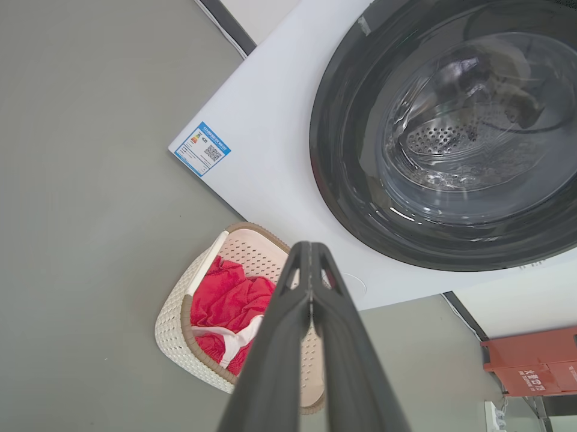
Please report the distance between the lens and the orange-red box at (547, 360). (in meters) Leave out the unit.
1.182
Please report the distance between the lens and the spot at pixel (258, 141). (in meters) Leave out the unit.
0.515
Please report the distance between the lens and the spot at pixel (376, 300). (in meters) Leave out the unit.
0.716
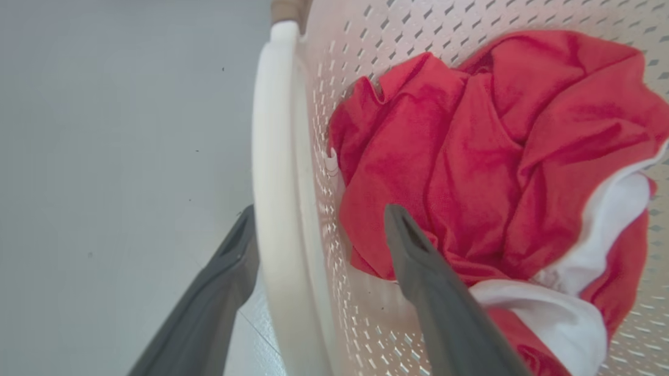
Please report the distance between the lens and the garment at (489, 152). (in meters) Leave out the unit.
0.174
Please report the distance between the lens and the spot at pixel (362, 195). (in meters) Leave out the unit.
0.186
Please report the distance between the lens and the spot at pixel (167, 232). (in meters) Leave out the unit.
0.245
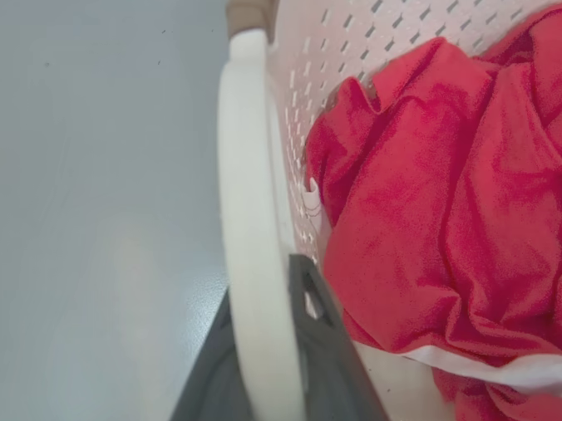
Please report the distance between the lens and the spot at pixel (518, 287). (in meters) Leave out the unit.
0.154
Please report the distance between the lens and the spot at pixel (92, 170). (in meters) Leave out the unit.
0.397
Please report the distance between the lens and the spot at pixel (53, 129). (in meters) Leave out the unit.
0.399
